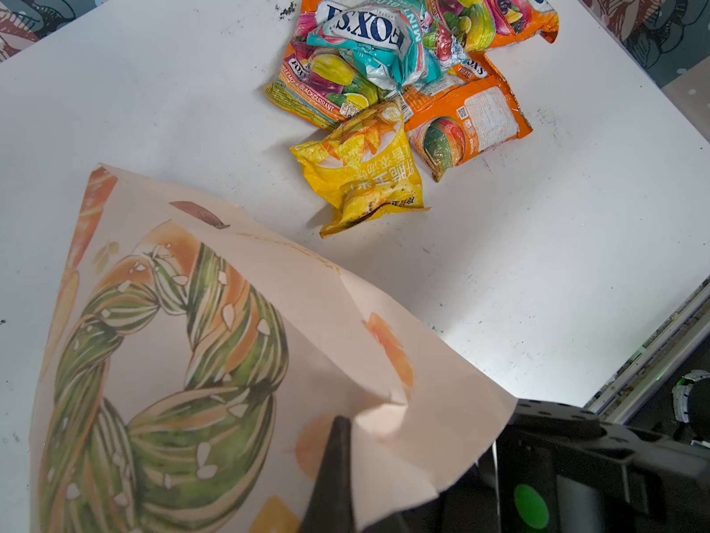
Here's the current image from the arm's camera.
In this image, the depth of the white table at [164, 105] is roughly 35 centimeters.
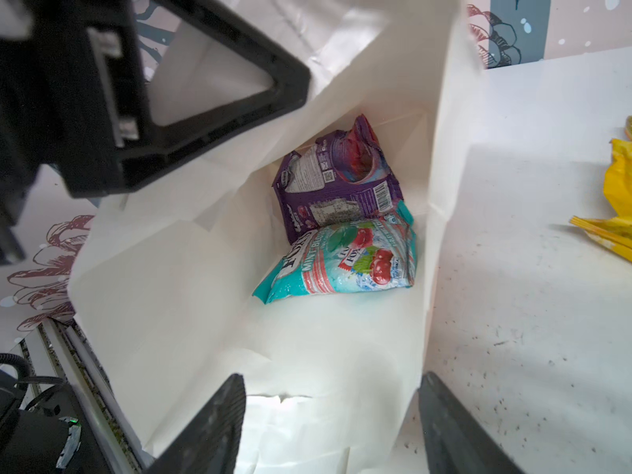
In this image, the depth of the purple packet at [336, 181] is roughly 28 centimeters.
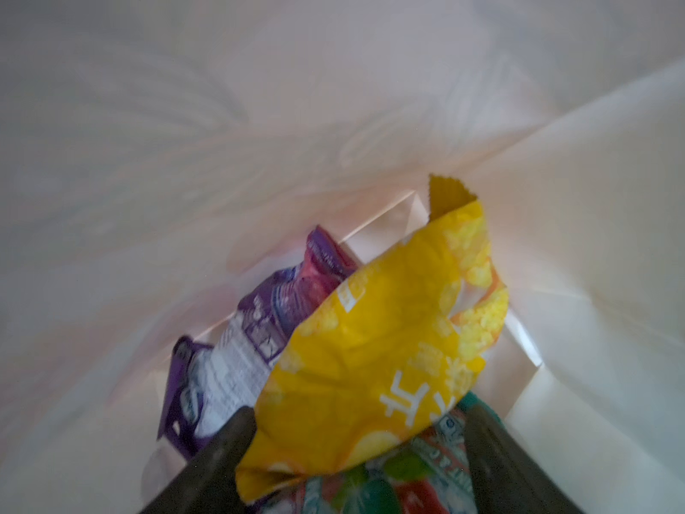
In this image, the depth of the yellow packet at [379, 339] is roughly 9 centimeters.
